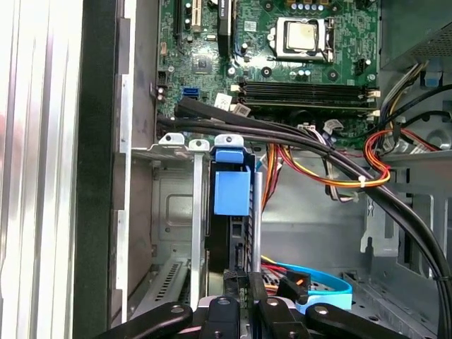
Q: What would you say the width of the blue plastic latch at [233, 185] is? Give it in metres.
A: Approx. 0.02 metres.
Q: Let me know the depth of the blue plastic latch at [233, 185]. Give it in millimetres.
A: Approx. 166 millimetres.
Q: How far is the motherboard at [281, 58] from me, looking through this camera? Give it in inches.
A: Approx. 12 inches.
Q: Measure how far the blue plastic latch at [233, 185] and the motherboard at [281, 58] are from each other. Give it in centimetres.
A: Approx. 20 centimetres.
